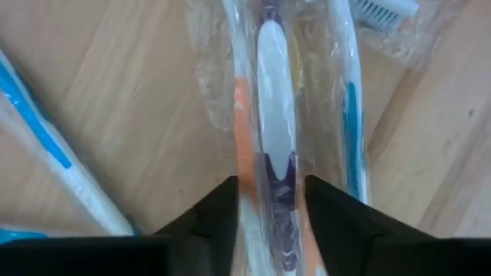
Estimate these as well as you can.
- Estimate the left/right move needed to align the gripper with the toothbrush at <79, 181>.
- 0.085 m left
